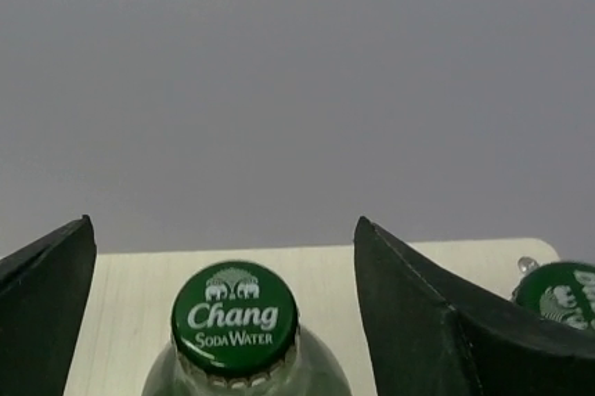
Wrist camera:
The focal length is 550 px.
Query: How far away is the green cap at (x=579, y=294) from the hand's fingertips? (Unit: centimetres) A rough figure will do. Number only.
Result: 8
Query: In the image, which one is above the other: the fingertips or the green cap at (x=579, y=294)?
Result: the fingertips
